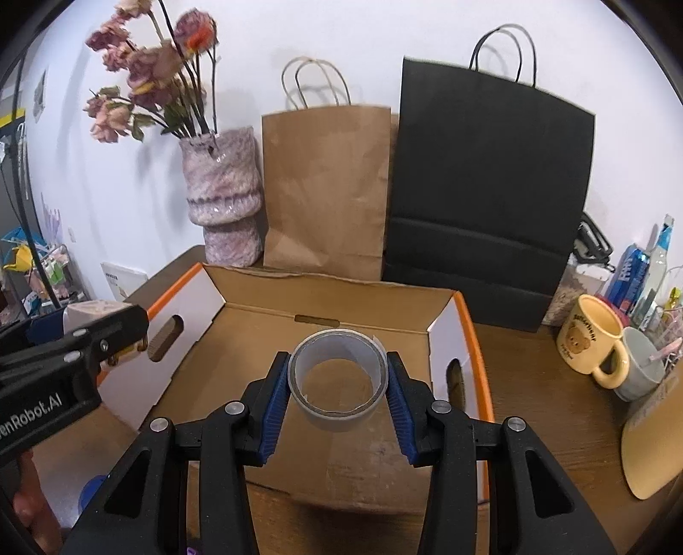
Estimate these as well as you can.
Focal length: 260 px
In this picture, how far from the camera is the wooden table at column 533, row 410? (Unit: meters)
Around 0.209 meters.
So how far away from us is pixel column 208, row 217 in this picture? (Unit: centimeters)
Around 35.7 centimeters.
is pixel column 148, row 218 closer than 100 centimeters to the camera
Yes.
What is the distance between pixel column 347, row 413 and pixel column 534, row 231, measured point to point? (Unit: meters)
Around 0.305 meters.
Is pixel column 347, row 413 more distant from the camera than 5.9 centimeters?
Yes.
